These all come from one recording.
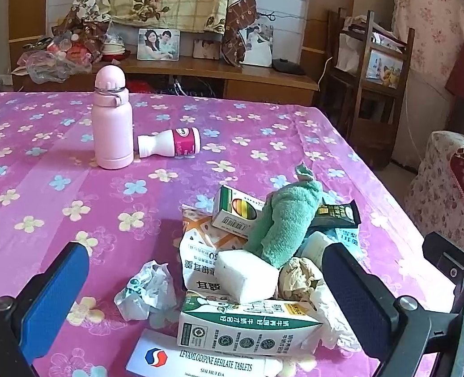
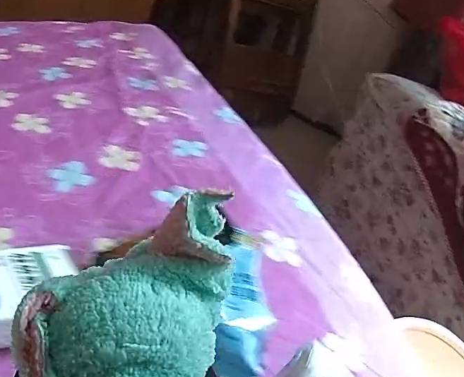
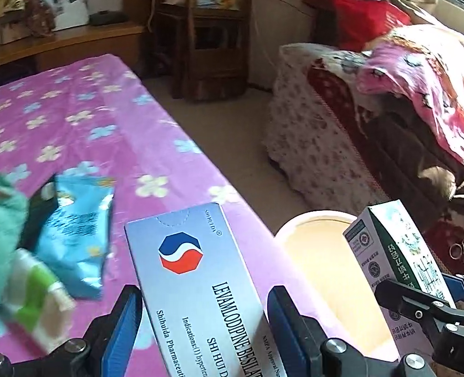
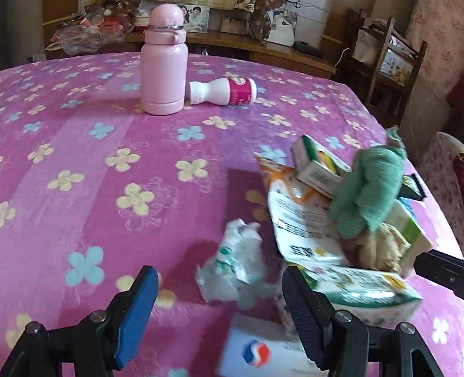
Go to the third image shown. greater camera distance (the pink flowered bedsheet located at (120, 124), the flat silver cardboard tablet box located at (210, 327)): pink flowered bedsheet
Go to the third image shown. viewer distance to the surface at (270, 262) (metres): 0.267
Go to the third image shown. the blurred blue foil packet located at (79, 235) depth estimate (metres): 0.218
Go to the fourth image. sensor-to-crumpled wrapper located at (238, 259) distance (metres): 0.159
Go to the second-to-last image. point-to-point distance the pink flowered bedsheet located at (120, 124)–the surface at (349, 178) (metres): 0.621
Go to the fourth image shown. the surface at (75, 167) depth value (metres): 0.231
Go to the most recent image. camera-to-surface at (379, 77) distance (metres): 1.155
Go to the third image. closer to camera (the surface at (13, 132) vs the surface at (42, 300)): surface at (42, 300)
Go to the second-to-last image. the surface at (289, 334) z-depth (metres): 0.085
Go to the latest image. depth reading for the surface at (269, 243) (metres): 0.209
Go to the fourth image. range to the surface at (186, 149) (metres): 0.285
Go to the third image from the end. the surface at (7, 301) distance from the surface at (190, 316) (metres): 0.142
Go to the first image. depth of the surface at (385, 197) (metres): 0.485
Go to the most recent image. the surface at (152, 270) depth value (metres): 0.107
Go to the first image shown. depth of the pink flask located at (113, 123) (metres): 0.387
